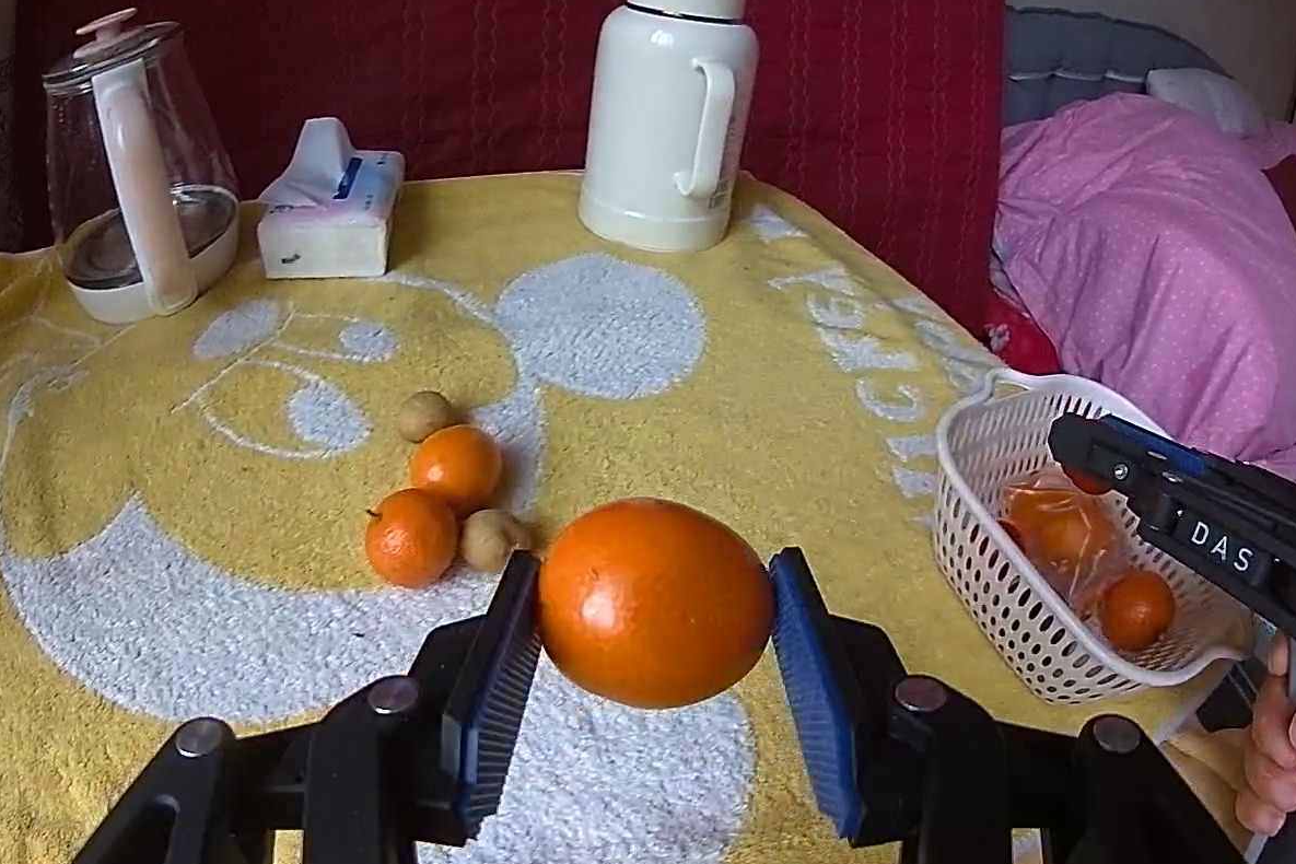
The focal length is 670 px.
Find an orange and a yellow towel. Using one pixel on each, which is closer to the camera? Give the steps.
Orange: pixel (653, 603), depth ≈ 9.7 cm
Yellow towel: pixel (106, 534), depth ≈ 23.8 cm
Compare the depths: 9.7 < 23.8
Closer to the camera: orange
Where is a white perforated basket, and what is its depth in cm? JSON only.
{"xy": [993, 445], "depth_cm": 30.9}
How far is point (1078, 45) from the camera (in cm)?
134.2
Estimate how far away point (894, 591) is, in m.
0.286
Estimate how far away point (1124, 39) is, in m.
1.389
